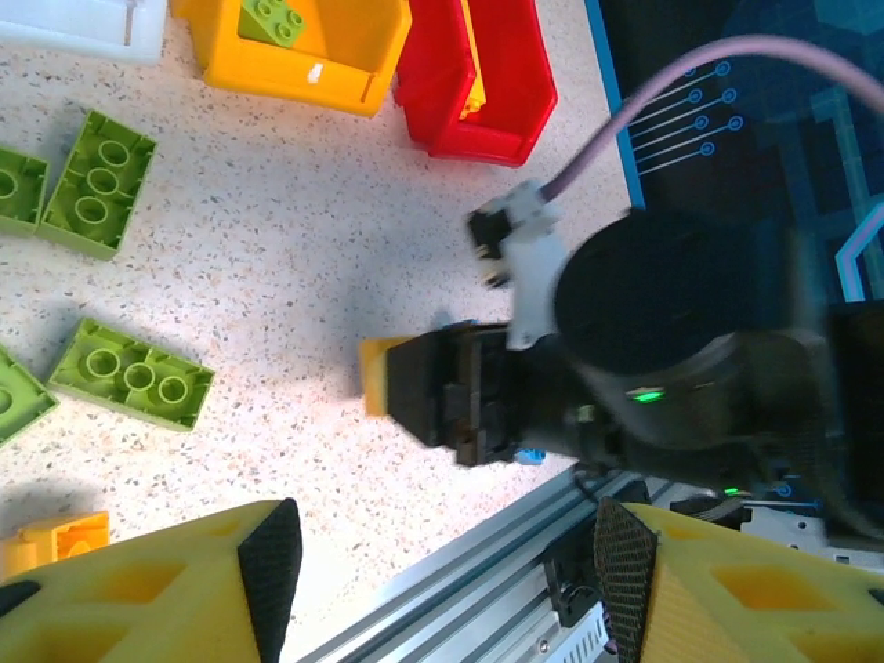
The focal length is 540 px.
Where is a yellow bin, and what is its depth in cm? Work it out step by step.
Pixel: (361, 51)
Endpoints: (198, 58), (398, 58)
Size in pixels = 398 - 198 = 200 px
Real size ~ 12.2 cm
Depth = focal length * real size / size in pixels = 540 * 12.2 / 200 = 32.9 cm
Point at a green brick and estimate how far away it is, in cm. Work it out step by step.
Pixel: (108, 369)
Endpoints: (119, 410), (147, 344)
Size in pixels = sqrt((147 - 119)**2 + (410 - 344)**2) = 72 px
Real size ~ 3.3 cm
Depth = focal length * real size / size in pixels = 540 * 3.3 / 72 = 24.8 cm
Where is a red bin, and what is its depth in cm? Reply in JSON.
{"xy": [437, 72], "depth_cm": 39.9}
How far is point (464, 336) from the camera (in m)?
0.239
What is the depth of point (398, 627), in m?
0.350
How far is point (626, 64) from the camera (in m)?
0.776
